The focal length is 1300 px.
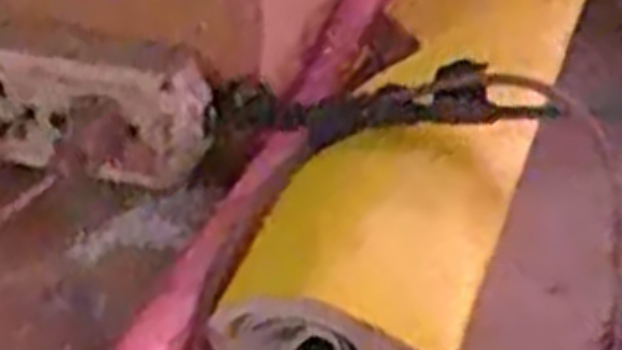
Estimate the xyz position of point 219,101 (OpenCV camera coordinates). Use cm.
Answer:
(-3.2, -2.6, 45.8)

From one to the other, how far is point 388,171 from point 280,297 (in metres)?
0.06

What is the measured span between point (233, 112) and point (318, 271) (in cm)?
8.0

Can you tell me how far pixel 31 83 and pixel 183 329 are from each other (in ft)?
0.37

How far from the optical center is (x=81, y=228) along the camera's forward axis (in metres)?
0.47

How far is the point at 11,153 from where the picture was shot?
476mm

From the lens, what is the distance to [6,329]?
0.48m

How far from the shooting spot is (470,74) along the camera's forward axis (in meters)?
0.45

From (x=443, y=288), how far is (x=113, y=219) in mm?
125

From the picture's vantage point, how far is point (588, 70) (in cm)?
53.4

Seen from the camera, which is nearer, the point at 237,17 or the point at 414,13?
the point at 237,17

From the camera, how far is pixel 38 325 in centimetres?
48.1

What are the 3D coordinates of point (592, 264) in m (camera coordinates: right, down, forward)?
(0.102, 0.033, 0.478)

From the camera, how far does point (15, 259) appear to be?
46.6 cm

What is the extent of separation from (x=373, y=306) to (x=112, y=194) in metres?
0.11

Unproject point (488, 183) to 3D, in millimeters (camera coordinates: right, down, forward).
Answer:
(58, 3, 434)

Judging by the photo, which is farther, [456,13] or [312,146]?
[456,13]

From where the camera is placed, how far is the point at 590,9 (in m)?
0.56

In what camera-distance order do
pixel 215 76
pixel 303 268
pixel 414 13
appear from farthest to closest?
1. pixel 414 13
2. pixel 215 76
3. pixel 303 268

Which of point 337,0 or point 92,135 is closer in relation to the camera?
point 92,135

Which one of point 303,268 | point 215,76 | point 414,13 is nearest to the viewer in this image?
point 303,268

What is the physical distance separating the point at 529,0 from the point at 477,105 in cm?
10.8

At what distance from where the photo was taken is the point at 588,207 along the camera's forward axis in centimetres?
49.2
